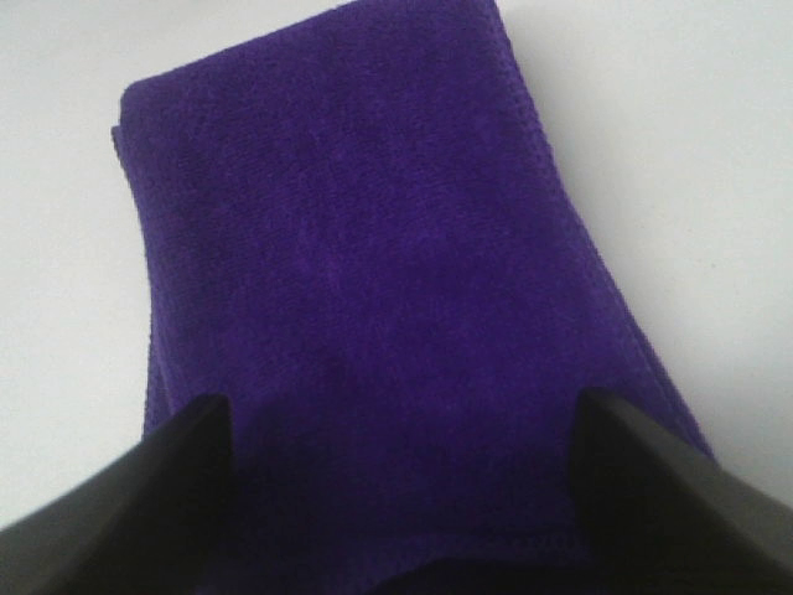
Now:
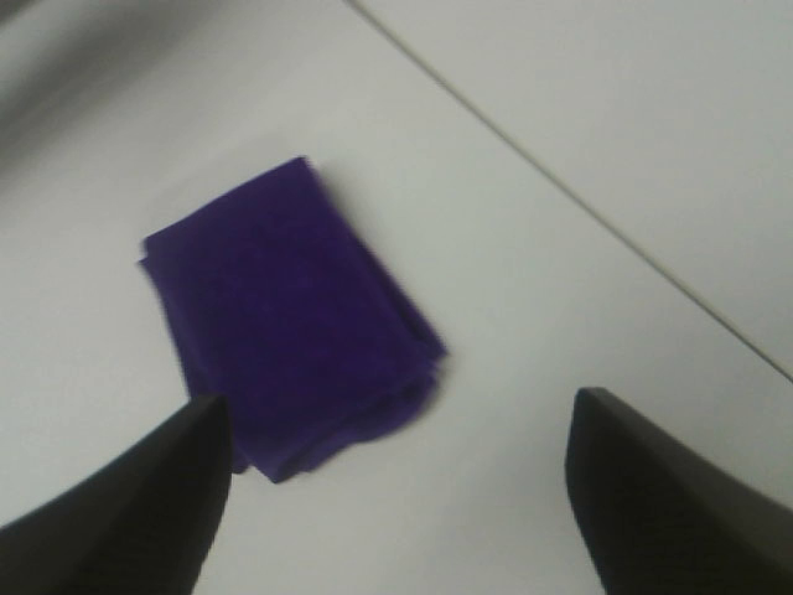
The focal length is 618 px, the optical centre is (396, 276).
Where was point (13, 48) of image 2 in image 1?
out of view
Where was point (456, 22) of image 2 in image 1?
out of view
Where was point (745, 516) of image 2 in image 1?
on the gripper
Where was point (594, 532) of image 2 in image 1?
on the gripper
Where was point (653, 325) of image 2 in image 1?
out of view
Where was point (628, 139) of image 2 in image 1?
out of view
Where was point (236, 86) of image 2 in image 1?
out of view
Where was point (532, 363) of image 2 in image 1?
out of view
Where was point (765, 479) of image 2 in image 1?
out of view
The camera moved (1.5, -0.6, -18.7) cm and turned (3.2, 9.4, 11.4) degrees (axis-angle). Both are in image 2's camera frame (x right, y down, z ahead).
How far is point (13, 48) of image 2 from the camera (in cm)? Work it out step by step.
Match in image 1: out of view, so can't triangulate
Estimated depth ~ 41.2 cm
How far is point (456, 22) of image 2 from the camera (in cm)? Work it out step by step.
Match in image 1: out of view, so can't triangulate
Estimated depth ~ 41.1 cm
